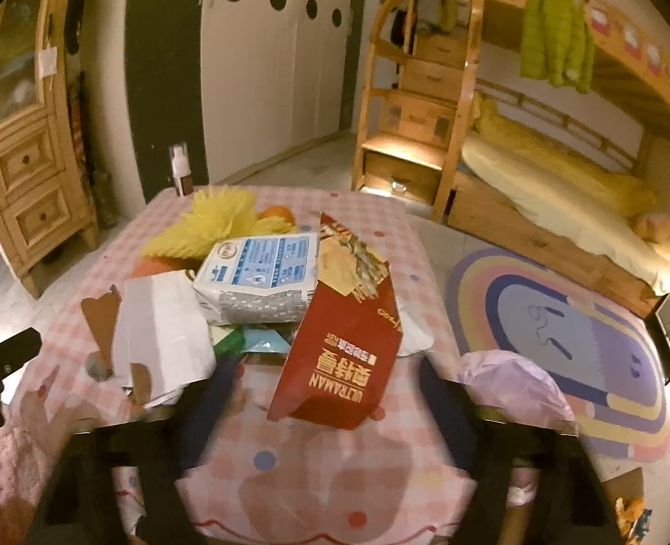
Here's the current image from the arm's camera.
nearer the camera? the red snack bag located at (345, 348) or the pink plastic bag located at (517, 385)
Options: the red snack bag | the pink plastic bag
the red snack bag
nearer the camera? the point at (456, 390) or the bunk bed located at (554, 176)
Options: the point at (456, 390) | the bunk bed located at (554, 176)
the point at (456, 390)
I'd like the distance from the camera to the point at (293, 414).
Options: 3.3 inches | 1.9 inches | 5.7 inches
5.7 inches
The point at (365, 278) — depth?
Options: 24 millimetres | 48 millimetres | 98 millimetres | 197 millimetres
197 millimetres
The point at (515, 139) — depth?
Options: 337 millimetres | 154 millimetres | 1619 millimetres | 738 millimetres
1619 millimetres
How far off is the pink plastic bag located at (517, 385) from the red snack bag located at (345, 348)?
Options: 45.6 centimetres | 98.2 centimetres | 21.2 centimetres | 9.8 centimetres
45.6 centimetres
